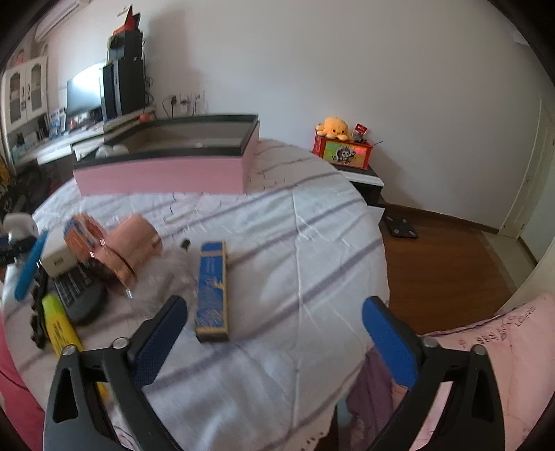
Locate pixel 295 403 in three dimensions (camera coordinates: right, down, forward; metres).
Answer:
(0.012, 0.089, 0.088)

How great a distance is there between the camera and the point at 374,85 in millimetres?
960

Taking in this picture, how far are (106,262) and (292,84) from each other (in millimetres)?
1304

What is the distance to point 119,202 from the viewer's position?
0.222 metres

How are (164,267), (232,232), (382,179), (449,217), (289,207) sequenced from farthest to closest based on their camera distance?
1. (449,217)
2. (382,179)
3. (289,207)
4. (232,232)
5. (164,267)

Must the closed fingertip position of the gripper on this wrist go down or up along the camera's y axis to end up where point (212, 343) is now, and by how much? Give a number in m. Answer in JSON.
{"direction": "down", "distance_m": 0.026}

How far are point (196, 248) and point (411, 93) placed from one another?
5.134 feet

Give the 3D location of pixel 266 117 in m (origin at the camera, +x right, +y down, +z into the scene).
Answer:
(-0.038, -0.735, 1.161)

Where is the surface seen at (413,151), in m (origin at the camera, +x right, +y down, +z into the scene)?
(1.014, -0.621, 1.210)

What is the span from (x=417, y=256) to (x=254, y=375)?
1.459 m

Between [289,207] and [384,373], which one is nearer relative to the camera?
[384,373]

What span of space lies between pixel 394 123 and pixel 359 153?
412mm

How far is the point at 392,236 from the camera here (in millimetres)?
1325

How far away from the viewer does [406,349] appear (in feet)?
0.199

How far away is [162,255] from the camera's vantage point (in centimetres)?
15.8

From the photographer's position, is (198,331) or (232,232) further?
(232,232)

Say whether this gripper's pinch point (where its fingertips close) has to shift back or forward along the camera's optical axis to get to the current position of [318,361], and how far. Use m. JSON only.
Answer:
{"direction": "back", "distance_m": 0.021}

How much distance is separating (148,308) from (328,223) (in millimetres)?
176

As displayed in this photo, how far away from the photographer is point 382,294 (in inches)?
5.87

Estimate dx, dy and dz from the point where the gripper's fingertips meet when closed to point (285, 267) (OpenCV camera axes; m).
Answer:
(0.009, -0.014, 0.033)

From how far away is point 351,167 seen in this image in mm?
1140

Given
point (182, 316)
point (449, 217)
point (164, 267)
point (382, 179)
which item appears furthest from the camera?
point (449, 217)

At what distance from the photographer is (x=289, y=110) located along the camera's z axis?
1.125m

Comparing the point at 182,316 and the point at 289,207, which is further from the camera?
the point at 289,207

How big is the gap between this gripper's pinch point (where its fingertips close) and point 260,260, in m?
0.043

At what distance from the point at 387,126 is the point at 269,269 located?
1.444m

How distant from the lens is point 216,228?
0.631 ft
